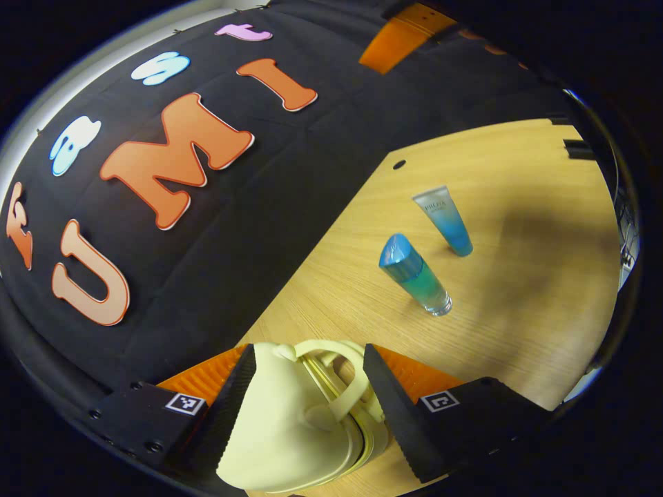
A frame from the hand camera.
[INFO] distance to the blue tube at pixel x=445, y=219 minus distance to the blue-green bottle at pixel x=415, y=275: 6.1 cm
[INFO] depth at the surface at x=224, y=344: 64.6 cm
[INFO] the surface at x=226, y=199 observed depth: 57.8 cm
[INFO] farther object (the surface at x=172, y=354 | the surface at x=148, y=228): the surface at x=172, y=354
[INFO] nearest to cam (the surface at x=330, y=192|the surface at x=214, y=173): the surface at x=214, y=173
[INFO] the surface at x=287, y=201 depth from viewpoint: 68.2 cm
